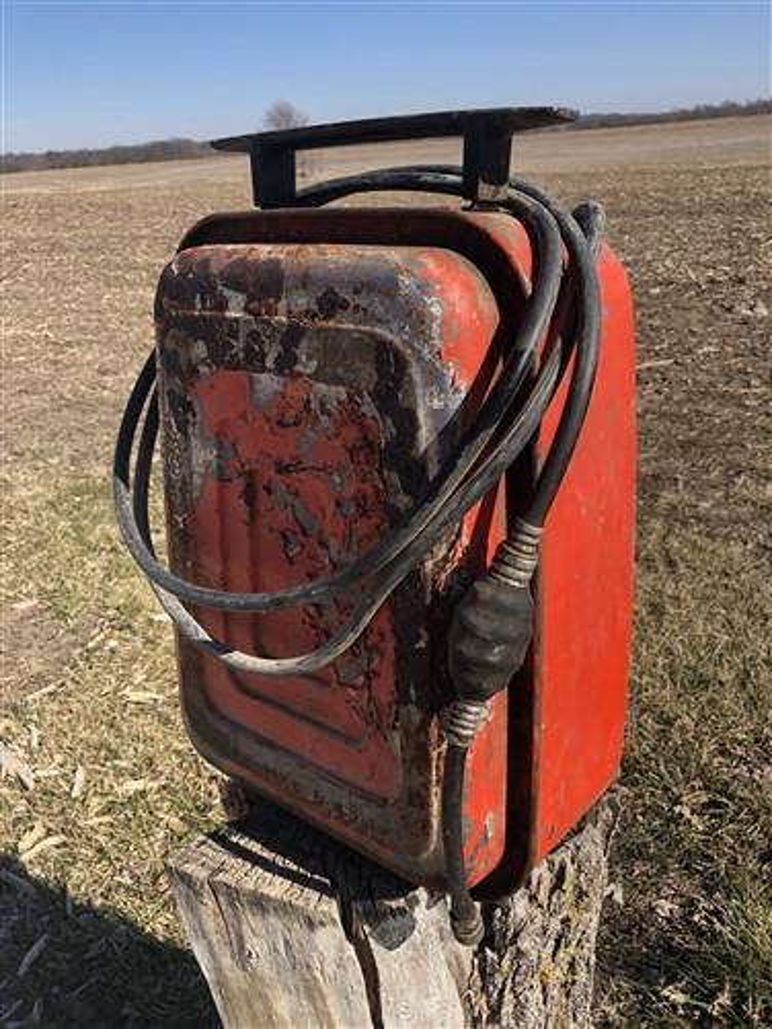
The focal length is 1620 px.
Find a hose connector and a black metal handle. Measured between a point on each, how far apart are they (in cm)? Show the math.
Hose connector: pixel (495, 621), depth ≈ 103.1 cm
Black metal handle: pixel (438, 124), depth ≈ 112.5 cm
Difference across the image ≈ 34.0 cm
Depth difference = 112.5 − 103.1 = 9.4 cm
Straight-line distance = √(difference across the image² + depth difference²) = √(34.0² + 9.4²) = 35.3 cm
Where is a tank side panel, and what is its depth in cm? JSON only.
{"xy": [586, 590], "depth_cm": 116.4}
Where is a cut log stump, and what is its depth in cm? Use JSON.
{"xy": [384, 935], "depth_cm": 122.8}
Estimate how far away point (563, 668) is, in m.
1.15
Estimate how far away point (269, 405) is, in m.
1.14
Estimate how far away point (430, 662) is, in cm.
109.0
